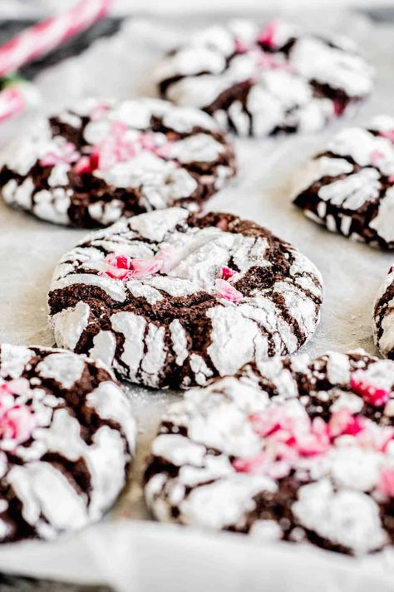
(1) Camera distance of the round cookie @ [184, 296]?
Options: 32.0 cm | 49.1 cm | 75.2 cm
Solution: 32.0 cm
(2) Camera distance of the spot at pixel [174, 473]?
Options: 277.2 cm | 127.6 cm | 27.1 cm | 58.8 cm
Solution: 27.1 cm
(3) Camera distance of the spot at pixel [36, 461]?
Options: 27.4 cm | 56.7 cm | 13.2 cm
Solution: 27.4 cm
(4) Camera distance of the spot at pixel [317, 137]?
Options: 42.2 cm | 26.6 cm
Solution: 42.2 cm
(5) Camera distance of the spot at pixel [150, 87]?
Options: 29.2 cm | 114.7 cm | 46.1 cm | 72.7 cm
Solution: 46.1 cm
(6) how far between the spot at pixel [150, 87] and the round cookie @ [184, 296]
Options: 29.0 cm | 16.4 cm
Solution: 16.4 cm
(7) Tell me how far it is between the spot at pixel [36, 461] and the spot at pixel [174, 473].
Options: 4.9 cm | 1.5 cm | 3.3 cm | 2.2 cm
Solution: 3.3 cm
